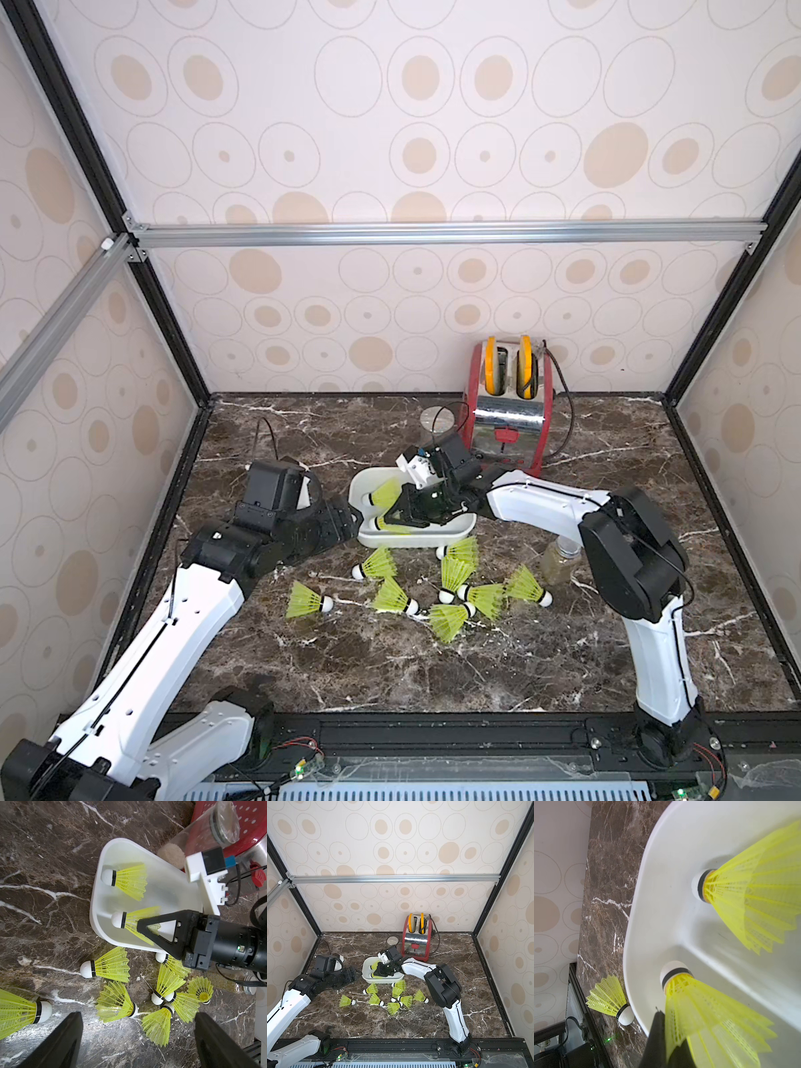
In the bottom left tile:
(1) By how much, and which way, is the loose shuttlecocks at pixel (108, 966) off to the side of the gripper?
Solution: 1.8 inches left.
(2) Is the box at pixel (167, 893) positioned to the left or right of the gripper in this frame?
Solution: Right.
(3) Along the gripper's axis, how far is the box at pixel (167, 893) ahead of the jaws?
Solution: 12.2 inches.
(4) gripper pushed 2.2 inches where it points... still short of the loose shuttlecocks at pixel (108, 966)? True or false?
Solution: True.
